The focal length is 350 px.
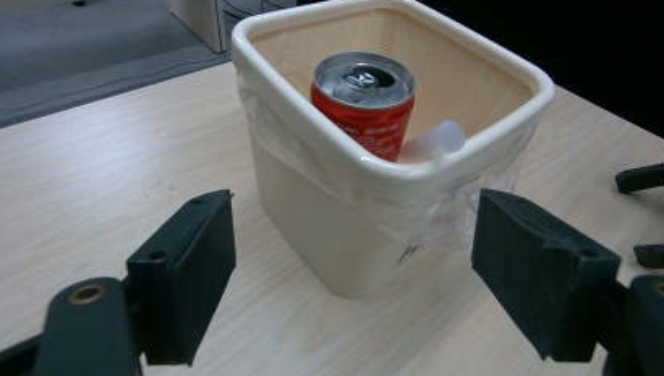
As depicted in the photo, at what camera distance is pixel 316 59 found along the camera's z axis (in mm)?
273

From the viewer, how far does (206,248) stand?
0.079m

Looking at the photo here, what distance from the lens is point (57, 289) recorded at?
0.246 metres

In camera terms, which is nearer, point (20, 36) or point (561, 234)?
point (561, 234)

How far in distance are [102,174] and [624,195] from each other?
0.526 metres

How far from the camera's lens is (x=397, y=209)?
0.546 ft

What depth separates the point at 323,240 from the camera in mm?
234

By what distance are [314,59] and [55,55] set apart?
177.3 cm

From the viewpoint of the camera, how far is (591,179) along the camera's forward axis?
1.267 ft

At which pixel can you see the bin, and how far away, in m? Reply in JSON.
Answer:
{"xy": [310, 213], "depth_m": 0.229}

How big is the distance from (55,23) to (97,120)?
1844 millimetres

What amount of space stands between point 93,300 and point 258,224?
241 mm

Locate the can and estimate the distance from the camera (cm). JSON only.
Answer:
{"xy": [361, 104], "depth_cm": 17.3}

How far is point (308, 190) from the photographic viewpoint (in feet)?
0.704

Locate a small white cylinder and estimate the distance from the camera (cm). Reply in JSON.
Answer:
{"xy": [434, 143], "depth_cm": 14.0}

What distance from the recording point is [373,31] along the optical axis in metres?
0.289

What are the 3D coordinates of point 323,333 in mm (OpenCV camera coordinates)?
(-6, 102, 247)

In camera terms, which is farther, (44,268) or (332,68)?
(44,268)

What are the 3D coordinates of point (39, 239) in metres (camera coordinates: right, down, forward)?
(-0.228, 0.040, 0.270)

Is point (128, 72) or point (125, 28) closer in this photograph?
point (128, 72)
